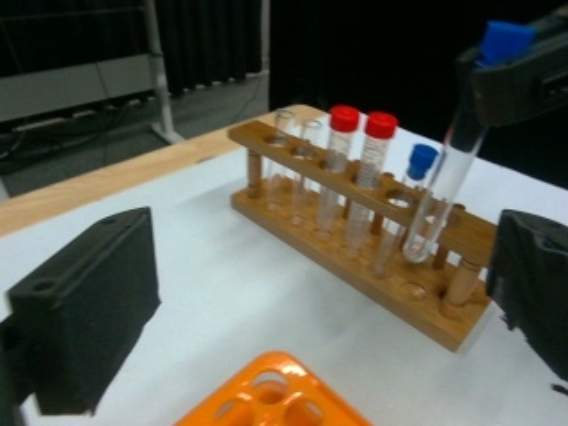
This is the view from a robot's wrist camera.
Along the camera's viewing axis, the blue-capped tube near (418, 174) is 10 in out.
Along the camera's viewing axis, the wooden rack near (442, 323) is 10 in out.
Along the camera's viewing axis, the point at (219, 158) is 19 in out.
Along the camera's viewing axis, the point at (57, 233) is 14 in out.
